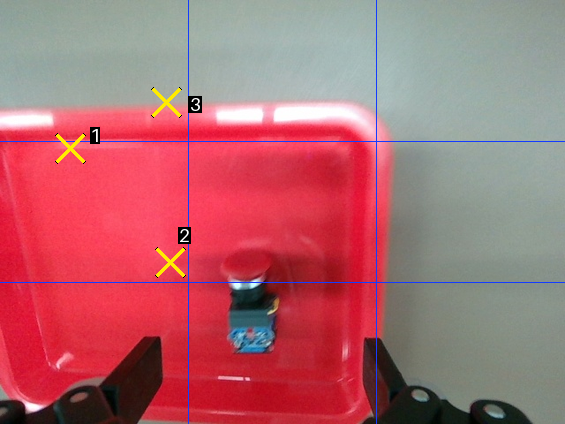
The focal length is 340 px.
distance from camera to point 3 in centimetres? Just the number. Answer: 26.2
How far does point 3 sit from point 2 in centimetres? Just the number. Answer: 13.4
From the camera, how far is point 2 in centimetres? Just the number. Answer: 30.1
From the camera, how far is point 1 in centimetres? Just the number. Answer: 27.8
